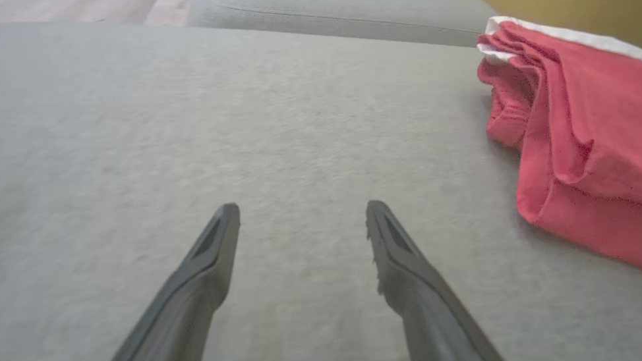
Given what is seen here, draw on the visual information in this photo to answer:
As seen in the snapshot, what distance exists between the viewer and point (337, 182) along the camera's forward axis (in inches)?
6.37

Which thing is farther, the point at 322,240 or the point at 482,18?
the point at 482,18

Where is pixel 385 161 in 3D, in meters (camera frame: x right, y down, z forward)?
(0.035, -0.010, 0.178)

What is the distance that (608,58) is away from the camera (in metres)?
0.21

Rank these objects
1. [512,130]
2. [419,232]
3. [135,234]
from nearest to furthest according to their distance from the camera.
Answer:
[135,234] < [419,232] < [512,130]

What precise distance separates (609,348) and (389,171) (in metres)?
0.12

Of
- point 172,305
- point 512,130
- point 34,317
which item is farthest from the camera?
point 512,130

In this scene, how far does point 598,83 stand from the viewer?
0.583 feet

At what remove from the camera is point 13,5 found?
1070 millimetres

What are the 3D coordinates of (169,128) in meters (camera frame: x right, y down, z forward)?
(-0.083, -0.028, 0.172)

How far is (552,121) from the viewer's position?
0.509 ft

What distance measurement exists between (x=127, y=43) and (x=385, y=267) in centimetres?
27.2

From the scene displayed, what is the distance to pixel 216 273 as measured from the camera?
3.06 inches

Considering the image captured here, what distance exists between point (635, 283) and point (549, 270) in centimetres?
4.4

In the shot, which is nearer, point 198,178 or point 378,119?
point 198,178

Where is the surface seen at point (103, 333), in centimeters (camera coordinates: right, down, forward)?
(-7.3, 5.1, 10.1)

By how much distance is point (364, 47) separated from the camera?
0.30m

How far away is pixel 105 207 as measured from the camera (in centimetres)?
13.3

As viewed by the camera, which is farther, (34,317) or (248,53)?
(248,53)

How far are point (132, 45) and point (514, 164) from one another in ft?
0.93

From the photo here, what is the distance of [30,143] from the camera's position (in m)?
0.15

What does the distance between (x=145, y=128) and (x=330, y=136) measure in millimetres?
102

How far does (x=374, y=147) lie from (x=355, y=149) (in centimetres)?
1.1
